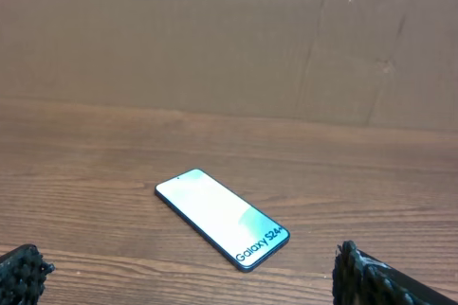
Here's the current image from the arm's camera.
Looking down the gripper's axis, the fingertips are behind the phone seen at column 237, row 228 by 19.2 cm.
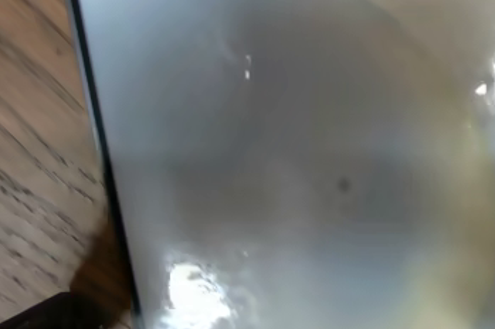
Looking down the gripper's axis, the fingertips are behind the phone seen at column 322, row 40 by 0.9 cm.
